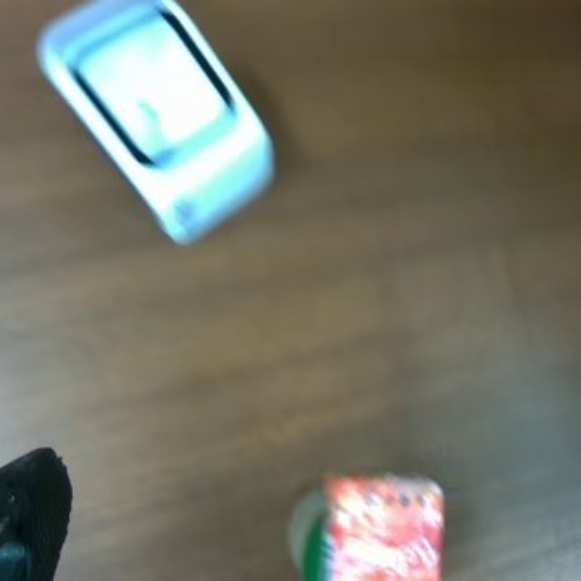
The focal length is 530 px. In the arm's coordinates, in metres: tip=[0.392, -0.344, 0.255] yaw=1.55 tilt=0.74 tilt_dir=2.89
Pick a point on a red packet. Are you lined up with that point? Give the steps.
Red packet: at (383, 509)
Going straight down, the gripper lands at: (260, 443)
Error right in the picture ~ 0.053 m
Error up in the picture ~ -0.027 m
Picture right, in the arm's axes = (cos(yaw), sin(yaw)) = (cos(1.55), sin(1.55)) = (0.021, 1.000)
Picture up, in the arm's axes = (-sin(yaw), cos(yaw)) = (-1.000, 0.021)
Move = error right * picture right + error up * picture up = 0.053 * (0.021, 1.000) + (-0.027) * (-1.000, 0.021) = (0.028, 0.052) m
Target = tip + move = (0.392, -0.344) + (0.028, 0.052) = (0.420, -0.292) m
Length of the move = sqrt(0.028**2 + 0.052**2) = 0.059 m
Lined up (within 0.02 m)? 0.059 >= 0.02, so no
